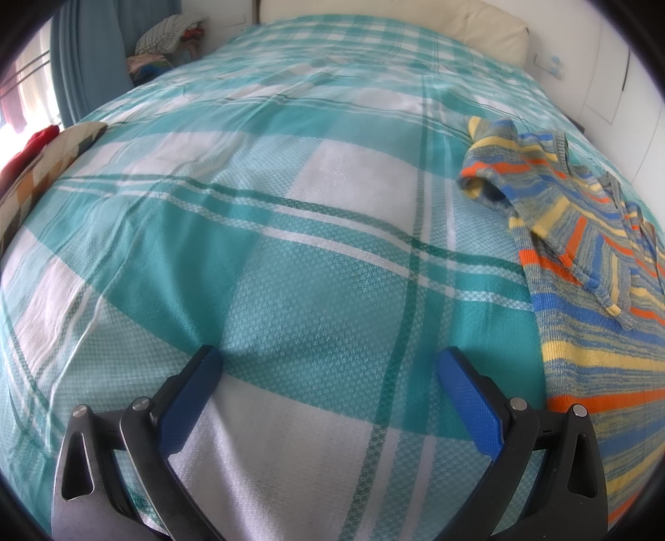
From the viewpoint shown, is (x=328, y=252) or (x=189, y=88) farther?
(x=189, y=88)

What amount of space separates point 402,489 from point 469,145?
0.25 metres

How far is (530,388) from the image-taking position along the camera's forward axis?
7.7cm

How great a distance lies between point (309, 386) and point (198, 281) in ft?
0.22

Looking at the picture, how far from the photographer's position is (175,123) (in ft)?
0.72

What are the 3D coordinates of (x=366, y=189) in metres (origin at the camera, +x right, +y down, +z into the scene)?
(0.022, -0.050, 0.143)

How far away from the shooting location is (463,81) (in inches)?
18.62

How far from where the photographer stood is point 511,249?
122mm

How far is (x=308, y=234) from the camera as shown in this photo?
0.12m

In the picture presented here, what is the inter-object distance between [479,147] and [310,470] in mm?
209

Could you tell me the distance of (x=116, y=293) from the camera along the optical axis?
9.7 cm

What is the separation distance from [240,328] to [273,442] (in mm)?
45

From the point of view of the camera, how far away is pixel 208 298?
0.332 ft

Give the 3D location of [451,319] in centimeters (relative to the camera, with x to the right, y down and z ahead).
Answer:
(5.2, 1.9, 9.9)

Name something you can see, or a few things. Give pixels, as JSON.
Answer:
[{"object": "patterned cushion", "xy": [46, 167]}]

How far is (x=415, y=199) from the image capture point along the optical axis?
14.2cm

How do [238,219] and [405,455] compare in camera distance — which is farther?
[238,219]
